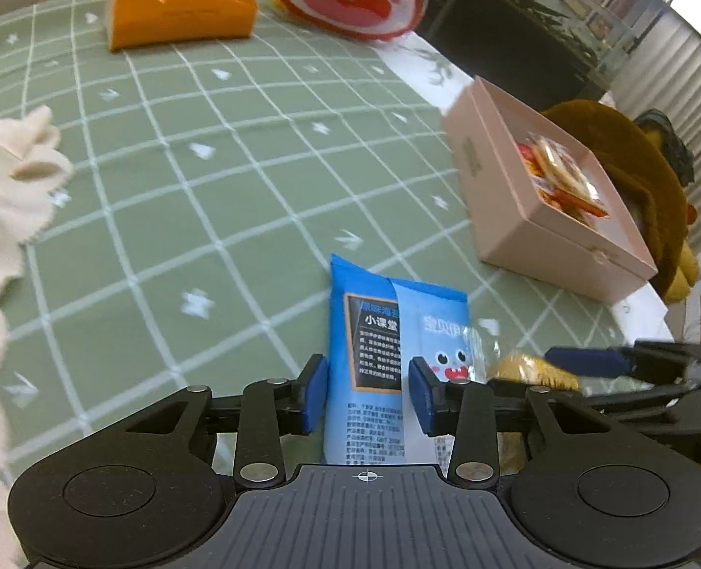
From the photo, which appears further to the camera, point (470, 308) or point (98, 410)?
point (470, 308)

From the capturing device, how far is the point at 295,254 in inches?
7.80

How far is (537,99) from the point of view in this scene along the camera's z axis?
1.592m

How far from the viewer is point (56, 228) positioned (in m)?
0.146

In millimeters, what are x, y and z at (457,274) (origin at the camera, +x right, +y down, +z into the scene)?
(72, -7, 239)

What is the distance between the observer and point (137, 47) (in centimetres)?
24.5

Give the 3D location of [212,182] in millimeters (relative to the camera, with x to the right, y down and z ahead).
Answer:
(-82, -60, 201)

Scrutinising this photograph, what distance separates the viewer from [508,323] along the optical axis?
235 mm

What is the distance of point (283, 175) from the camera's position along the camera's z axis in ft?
0.738

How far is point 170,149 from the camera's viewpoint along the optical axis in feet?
0.660

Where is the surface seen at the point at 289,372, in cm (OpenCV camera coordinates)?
(-2.8, 4.0, 16.3)

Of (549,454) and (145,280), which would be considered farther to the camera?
(145,280)

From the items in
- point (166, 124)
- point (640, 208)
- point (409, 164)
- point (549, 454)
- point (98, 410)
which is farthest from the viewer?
point (640, 208)

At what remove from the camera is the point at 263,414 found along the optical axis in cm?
8.3

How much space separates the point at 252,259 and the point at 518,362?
0.155 meters

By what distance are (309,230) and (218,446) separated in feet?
0.420

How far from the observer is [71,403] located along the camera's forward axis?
0.115 m

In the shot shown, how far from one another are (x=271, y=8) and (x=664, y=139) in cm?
196.2

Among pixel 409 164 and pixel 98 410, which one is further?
pixel 409 164

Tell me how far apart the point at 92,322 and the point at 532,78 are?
2.112 metres

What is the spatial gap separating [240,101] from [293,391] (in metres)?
0.238

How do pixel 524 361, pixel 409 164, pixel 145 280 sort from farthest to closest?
pixel 409 164 > pixel 524 361 > pixel 145 280

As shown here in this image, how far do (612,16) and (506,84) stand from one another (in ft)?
2.609
